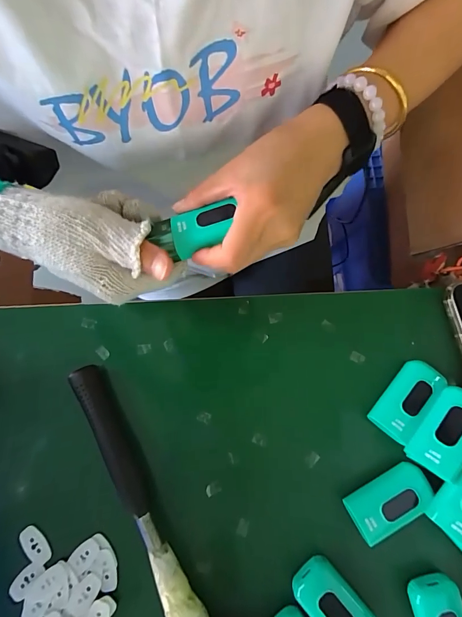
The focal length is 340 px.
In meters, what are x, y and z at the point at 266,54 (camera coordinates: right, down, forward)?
(0.024, -0.171, 0.229)

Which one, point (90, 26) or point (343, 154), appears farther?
point (343, 154)

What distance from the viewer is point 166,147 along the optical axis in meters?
0.273

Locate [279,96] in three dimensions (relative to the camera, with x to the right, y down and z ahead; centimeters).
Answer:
(3.8, -16.5, 26.4)

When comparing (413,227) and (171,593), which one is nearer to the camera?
(171,593)

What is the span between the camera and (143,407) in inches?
11.80

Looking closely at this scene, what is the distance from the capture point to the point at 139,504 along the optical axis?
0.272 m

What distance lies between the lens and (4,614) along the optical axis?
0.362m

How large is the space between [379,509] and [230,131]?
320 mm

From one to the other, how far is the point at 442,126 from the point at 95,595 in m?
0.579

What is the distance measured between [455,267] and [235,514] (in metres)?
0.309

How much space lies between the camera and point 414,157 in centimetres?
42.6

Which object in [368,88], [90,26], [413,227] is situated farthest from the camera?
[413,227]

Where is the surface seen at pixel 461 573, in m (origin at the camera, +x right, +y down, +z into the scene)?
(0.185, 0.212, 0.272)

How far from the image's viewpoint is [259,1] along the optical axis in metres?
0.200

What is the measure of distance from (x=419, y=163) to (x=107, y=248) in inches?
15.60

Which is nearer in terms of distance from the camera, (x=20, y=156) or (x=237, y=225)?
(x=237, y=225)

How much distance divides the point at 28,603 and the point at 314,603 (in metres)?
0.222

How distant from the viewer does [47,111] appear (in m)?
0.230

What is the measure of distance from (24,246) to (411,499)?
34.5 centimetres

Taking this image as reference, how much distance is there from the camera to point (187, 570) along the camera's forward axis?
26.6 centimetres

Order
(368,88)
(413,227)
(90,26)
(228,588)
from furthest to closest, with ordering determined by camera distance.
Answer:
(413,227), (228,588), (368,88), (90,26)

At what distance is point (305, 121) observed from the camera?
0.240 metres
